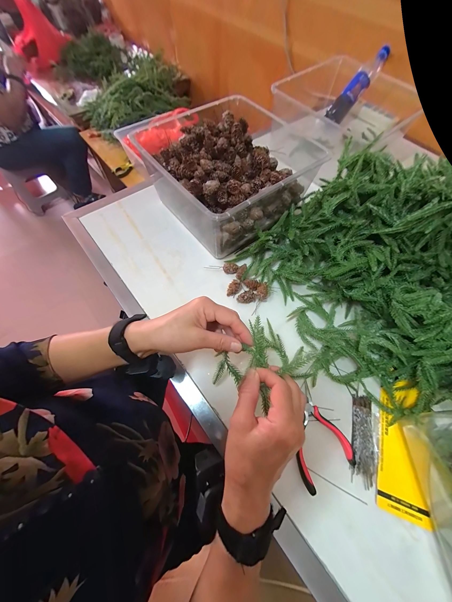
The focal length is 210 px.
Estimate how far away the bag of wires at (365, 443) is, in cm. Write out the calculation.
Opposite edges: (364, 396), (365, 489)
Real span ≈ 14.3 cm
Span in pixels = √((365 - 364)² + (489 - 396)²) = 93 px
Depth = focal length × real span / span in pixels = 210 × 14.3 / 93 = 32.3 cm
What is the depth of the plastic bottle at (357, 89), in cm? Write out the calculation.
Opposite edges: (388, 45), (330, 120)
Real span ≈ 30.1 cm
Span in pixels = √((388 - 330)² + (120 - 45)²) = 95 px
Depth = focal length × real span / span in pixels = 210 × 30.1 / 95 = 66.5 cm
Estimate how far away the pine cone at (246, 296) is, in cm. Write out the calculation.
Opposite edges: (236, 297), (256, 297)
Real span ≈ 3.9 cm
Span in pixels = 256 - 236 = 20 px
Depth = focal length × real span / span in pixels = 210 × 3.9 / 20 = 41.0 cm
